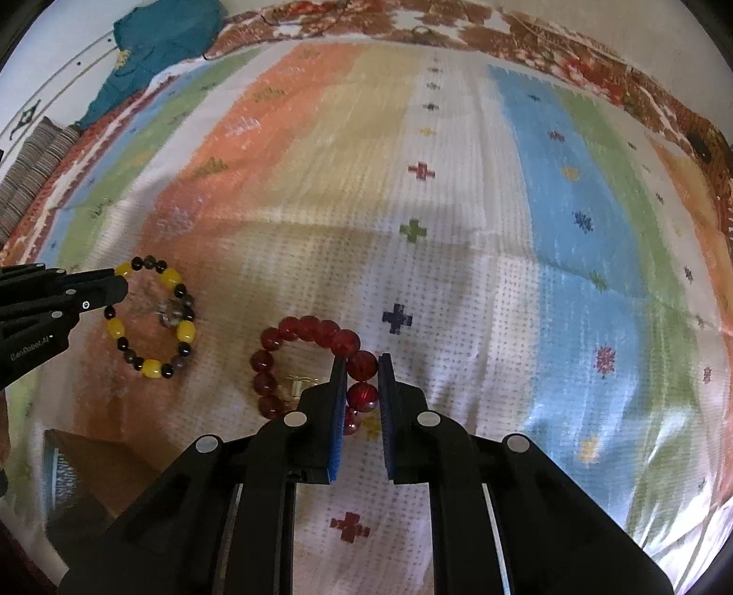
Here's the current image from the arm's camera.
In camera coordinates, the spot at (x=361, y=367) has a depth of 12.0 centimeters.
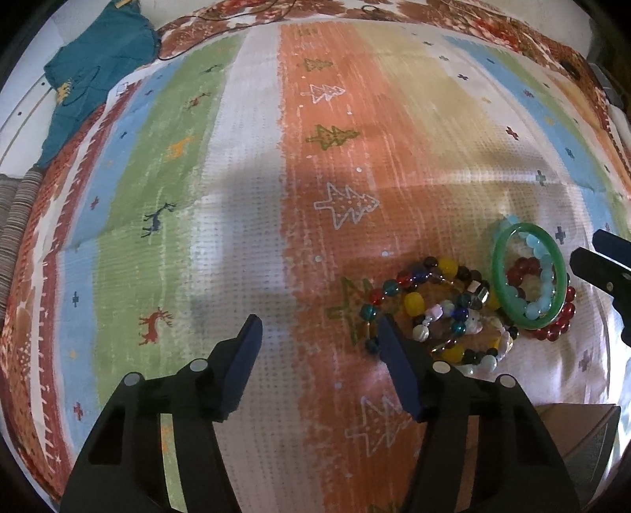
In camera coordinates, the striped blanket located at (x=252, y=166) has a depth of 16.8 centimeters.
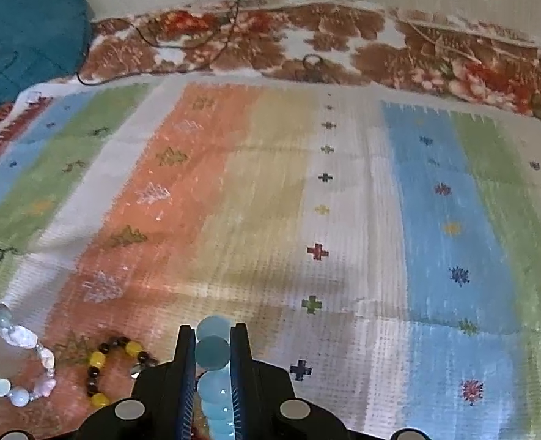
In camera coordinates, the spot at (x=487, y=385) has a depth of 24.8 centimeters.
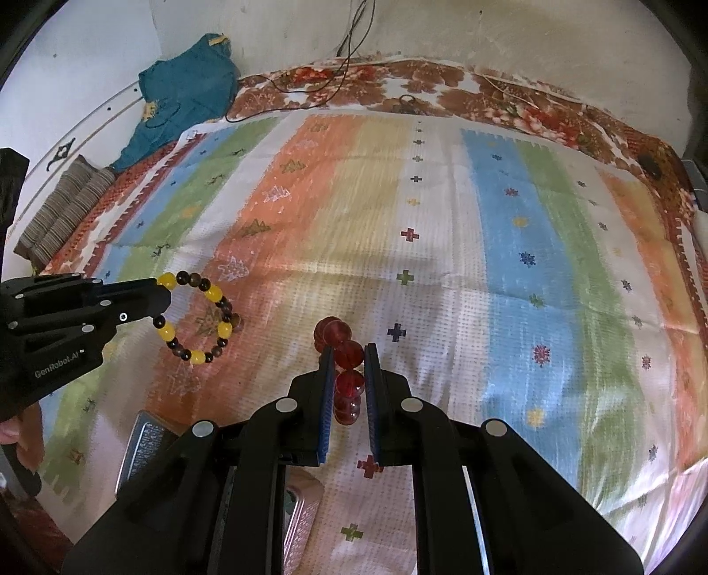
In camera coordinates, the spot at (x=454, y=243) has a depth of 28.1 centimeters.
